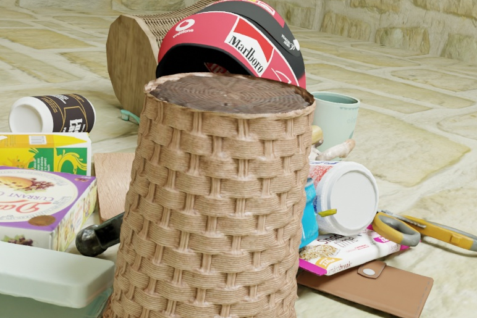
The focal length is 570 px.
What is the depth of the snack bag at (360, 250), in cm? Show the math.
Opposite edges: (299, 267), (408, 247)
Real size ≈ 12.0 cm
Size in pixels = √((408 − 299)² + (267 − 247)²) = 111 px
Distance from the camera = focal length × real size ÷ size in pixels = 570 × 12.0 ÷ 111 = 61.6 cm
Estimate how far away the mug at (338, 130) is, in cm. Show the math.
Opposite edges: (333, 92), (333, 159)
Real size ≈ 11.3 cm
Size in pixels = 159 − 92 = 67 px
Distance from the camera = focal length × real size ÷ size in pixels = 570 × 11.3 ÷ 67 = 96.1 cm
